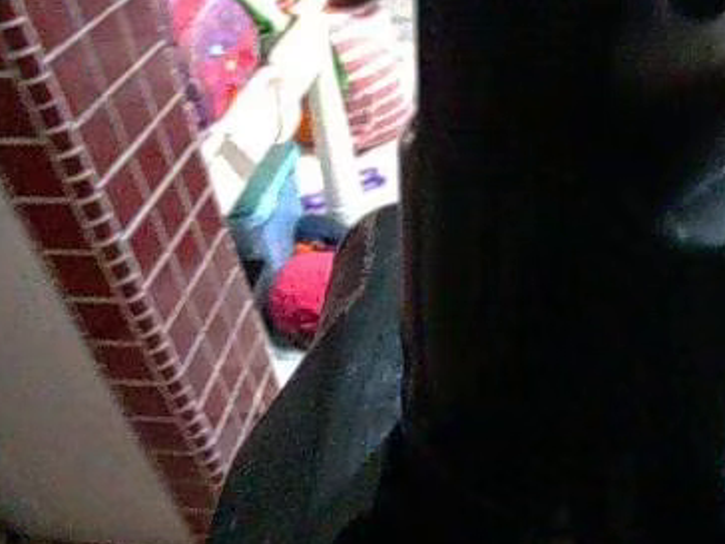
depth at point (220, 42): 89.6 cm
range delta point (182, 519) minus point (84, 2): 32.5 cm
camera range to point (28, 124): 54.6 cm
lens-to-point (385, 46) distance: 140.6 cm
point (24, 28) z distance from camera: 51.5 cm
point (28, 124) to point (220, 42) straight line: 38.7 cm
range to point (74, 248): 62.1 cm
